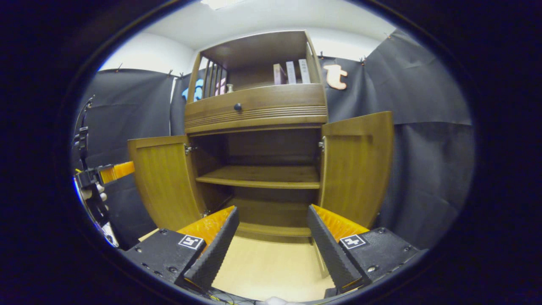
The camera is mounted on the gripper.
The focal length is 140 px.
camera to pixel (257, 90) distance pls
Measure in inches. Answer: 16
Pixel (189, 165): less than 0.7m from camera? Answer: yes
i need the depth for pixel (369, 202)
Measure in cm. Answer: 16
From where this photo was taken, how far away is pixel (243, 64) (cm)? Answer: 70
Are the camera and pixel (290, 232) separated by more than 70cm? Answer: no
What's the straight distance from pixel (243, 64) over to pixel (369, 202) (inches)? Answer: 40
